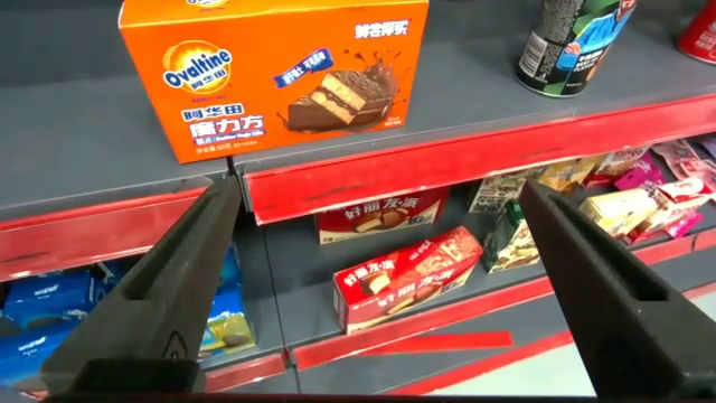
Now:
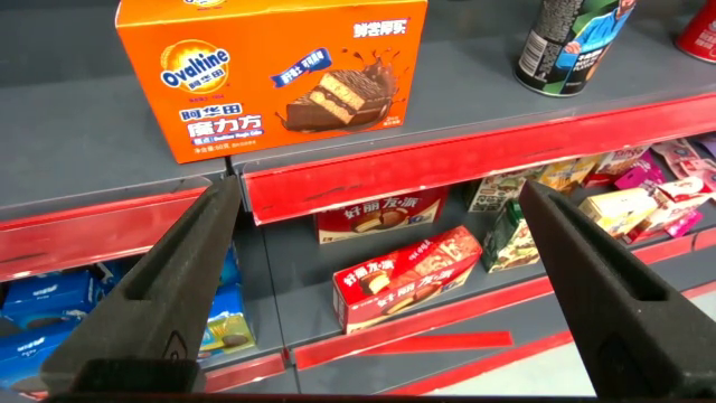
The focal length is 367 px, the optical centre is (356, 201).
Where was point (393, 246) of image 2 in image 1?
[393, 247]
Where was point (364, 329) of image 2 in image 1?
[364, 329]
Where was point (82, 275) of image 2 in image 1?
[83, 275]
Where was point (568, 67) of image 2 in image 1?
[569, 68]
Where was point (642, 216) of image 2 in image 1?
[642, 217]
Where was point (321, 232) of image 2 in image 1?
[322, 232]
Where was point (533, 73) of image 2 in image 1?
[533, 74]
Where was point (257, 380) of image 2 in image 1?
[257, 380]
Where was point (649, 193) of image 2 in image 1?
[649, 193]
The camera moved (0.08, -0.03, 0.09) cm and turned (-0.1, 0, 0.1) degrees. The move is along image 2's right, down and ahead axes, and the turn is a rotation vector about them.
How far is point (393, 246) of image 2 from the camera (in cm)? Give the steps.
Same point in image 1: (393, 247)
Lens distortion: small
With the camera's turn undone = (393, 247) rotated by (0.1, 0, -0.1) degrees = (393, 246)
Disparity in x = 393 - 393 = 0 px, too small to triangulate
Depth ≈ 71.8 cm
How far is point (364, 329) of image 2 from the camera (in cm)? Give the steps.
Same point in image 1: (364, 329)
Lens distortion: small
With the camera's turn undone = (364, 329) rotated by (0.1, 0, -0.1) degrees = (364, 328)
Disparity in y = 328 - 329 = -1 px, too small to triangulate
Depth ≈ 61.9 cm
